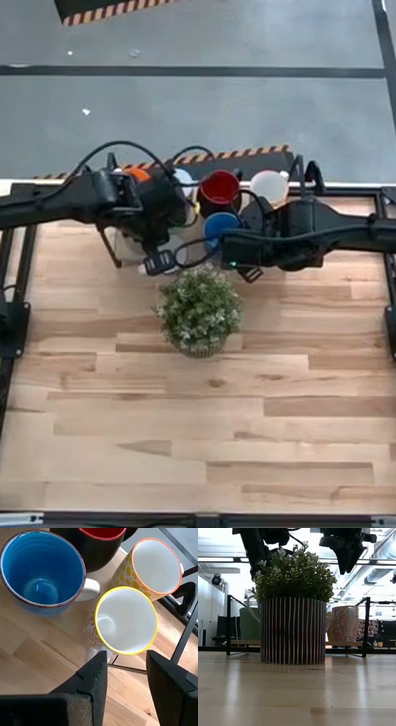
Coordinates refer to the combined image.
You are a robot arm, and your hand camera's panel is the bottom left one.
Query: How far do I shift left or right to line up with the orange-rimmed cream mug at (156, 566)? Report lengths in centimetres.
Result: 5.8 cm right, roughly.
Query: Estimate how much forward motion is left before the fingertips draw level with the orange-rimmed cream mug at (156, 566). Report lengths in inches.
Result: 7.7 in from the fingertips.
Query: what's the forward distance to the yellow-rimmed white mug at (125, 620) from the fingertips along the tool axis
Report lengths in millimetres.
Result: 150 mm ahead.
